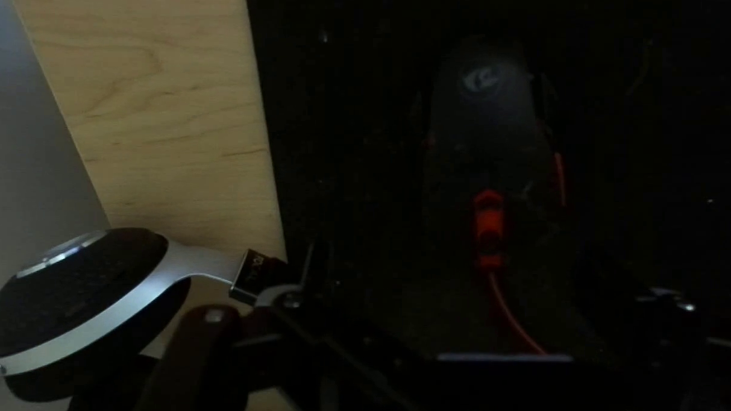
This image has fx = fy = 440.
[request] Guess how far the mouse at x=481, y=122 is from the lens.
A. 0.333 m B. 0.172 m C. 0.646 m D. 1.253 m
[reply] B
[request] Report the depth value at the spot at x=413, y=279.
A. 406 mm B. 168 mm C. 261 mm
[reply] C
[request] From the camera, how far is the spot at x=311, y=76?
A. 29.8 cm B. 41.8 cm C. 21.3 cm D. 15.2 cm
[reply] C
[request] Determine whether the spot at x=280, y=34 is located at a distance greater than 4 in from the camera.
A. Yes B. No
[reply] A
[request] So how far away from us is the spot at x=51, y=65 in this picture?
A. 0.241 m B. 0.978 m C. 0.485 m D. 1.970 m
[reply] A
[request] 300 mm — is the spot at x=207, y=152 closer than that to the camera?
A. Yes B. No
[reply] A
